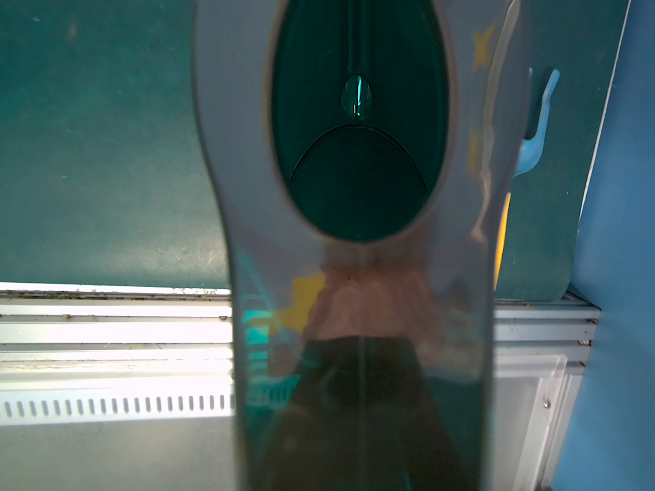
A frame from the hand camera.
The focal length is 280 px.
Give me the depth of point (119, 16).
around 24.8 centimeters
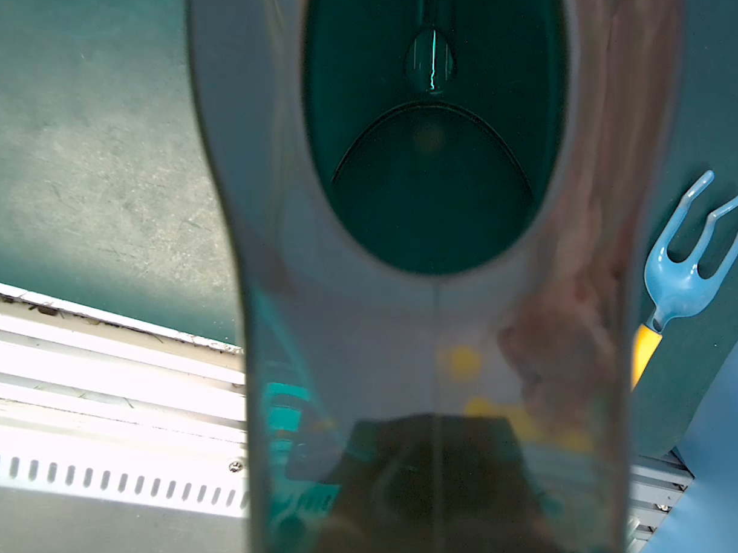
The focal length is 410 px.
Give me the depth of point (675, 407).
around 38.0 centimeters
